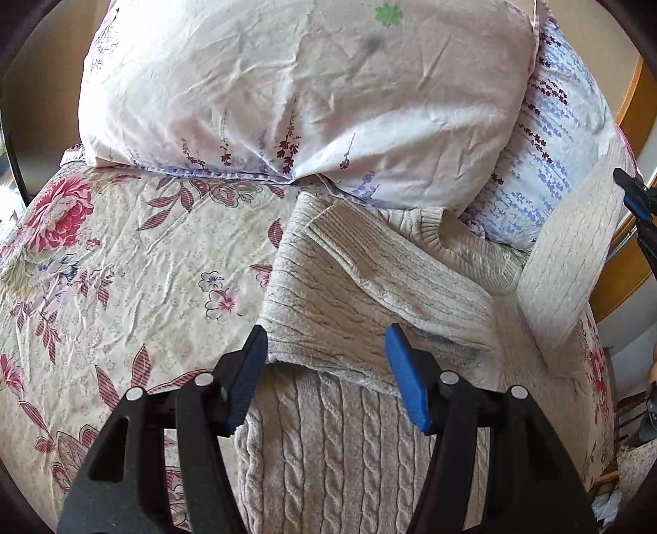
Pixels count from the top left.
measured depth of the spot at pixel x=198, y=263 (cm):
18.2
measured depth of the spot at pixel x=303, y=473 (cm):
10.9
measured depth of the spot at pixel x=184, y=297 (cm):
16.3
